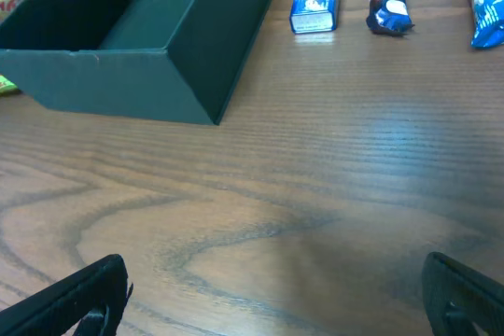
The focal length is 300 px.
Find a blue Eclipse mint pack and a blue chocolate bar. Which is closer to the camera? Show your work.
Blue Eclipse mint pack: pixel (387, 21), depth ≈ 23.5 cm
Blue chocolate bar: pixel (313, 18), depth ≈ 26.3 cm
Comparison: 23.5 < 26.3
Answer: blue Eclipse mint pack
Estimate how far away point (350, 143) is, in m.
0.212
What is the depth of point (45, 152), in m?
0.287
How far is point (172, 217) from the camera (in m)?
0.218
